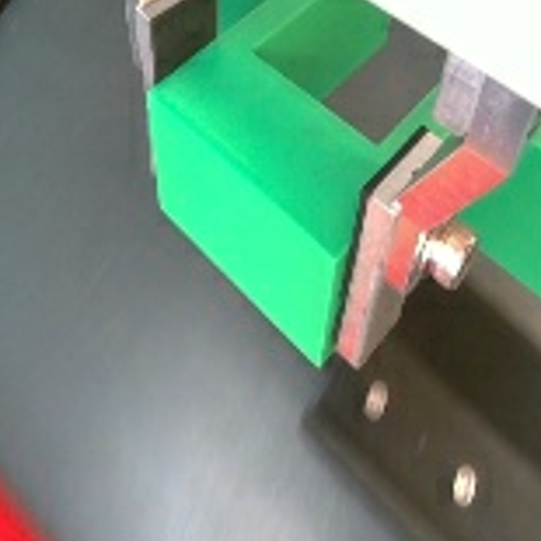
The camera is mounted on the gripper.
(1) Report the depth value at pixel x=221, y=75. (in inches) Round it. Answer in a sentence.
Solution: Along the camera's viewing axis, pixel x=221, y=75 is 6 inches out.
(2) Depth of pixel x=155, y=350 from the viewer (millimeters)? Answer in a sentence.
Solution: From the viewpoint of this photo, pixel x=155, y=350 is 295 millimeters away.
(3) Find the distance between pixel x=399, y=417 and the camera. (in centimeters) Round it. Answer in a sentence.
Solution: The camera sees pixel x=399, y=417 at a depth of 27 centimeters.
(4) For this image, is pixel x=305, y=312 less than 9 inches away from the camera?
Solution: Yes.
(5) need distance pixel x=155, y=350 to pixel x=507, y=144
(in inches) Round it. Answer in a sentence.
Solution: The real-world distance between pixel x=155, y=350 and pixel x=507, y=144 is approximately 9 inches.
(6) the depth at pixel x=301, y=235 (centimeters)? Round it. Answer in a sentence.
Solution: Pixel x=301, y=235 is at a depth of 13 centimeters.
